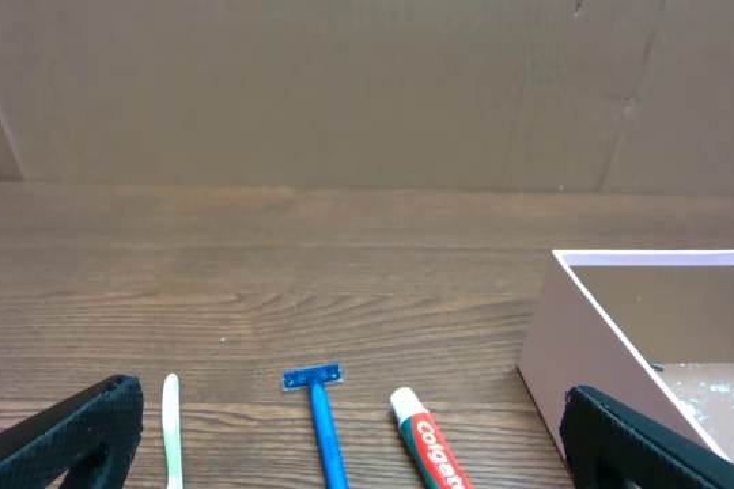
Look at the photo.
For the gripper to distance itself from the toothbrush at column 173, row 382, does it need to move left or right? Right
For the gripper to line itself up with the smooth blue plastic razor at column 311, row 378, does it need to move left or right? Left
If the camera-carrying gripper advances 9 cm, do the fingertips stop short of the point even with the smooth blue plastic razor at column 311, row 378? (yes/no) Yes
